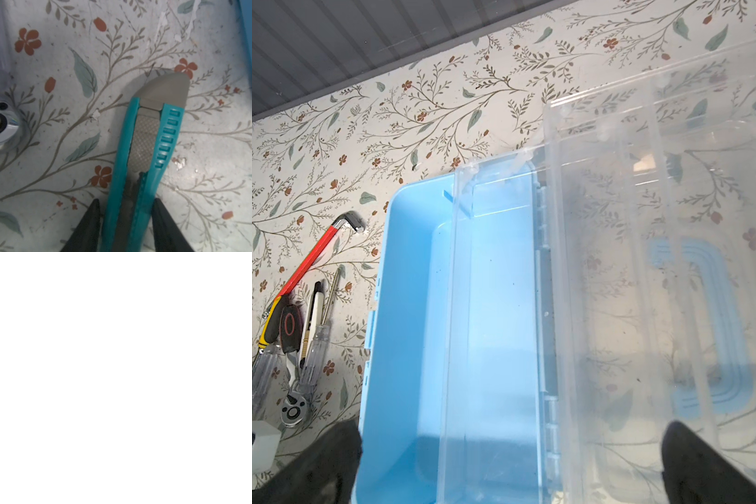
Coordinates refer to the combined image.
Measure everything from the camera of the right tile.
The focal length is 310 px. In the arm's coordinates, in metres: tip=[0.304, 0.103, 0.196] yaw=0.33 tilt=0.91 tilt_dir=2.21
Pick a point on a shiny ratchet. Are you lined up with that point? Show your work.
Shiny ratchet: pixel (292, 411)
Spot straight below the gripper: (589, 411)
Gap right in the image ≈ -0.324 m
Gap up in the image ≈ -0.001 m
Image right, in the arm's axes = (cos(yaw), sin(yaw)) = (cos(0.33), sin(0.33)) = (0.946, 0.324)
Image up, in the arm's axes = (-sin(yaw), cos(yaw)) = (-0.324, 0.946)
Move = gap right × image right + gap up × image up = -0.324 × (0.946, 0.324) + (-0.001) × (-0.324, 0.946) = (-0.306, -0.106) m
New position = tip + move = (0.304, 0.103) + (-0.306, -0.106) = (-0.002, -0.003) m
Length of the move = √((-0.306)² + (-0.106)²) = 0.324 m
Lined up (within 0.02 m)? 0.324 ≥ 0.02, so no
